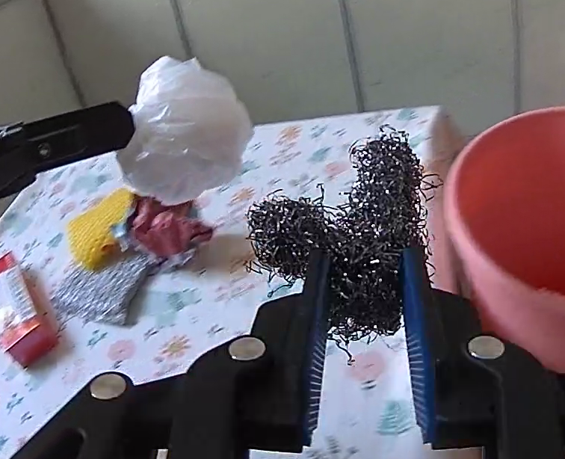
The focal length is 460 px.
Q1. Tell me the distance from the viewpoint to the spot at [165, 134]. Answer in centimetres. Number only.
A1. 16.6

Q2. How far is the spot at [315, 454] away from the spot at [554, 96] (centimetres)? Number only.
A2. 110.2

Q3. what depth is the spot at [315, 454] at
Answer in centimetres. Number only.
A3. 22.6

Q4. How far does the camera sit from the spot at [427, 295] (centimetres)? Number only.
A4. 9.9

Q5. Can you tell if the spot at [480, 294] is closer to the camera than the spot at [79, 112]? True or false?
A5. False

Q6. Is the gap between the camera and the spot at [291, 369] smaller than 20 centimeters? True or false?
A6. True

Q7. Q: distance between the spot at [427, 295] and the spot at [165, 134] (centimetres)? Number only.
A7. 11.3

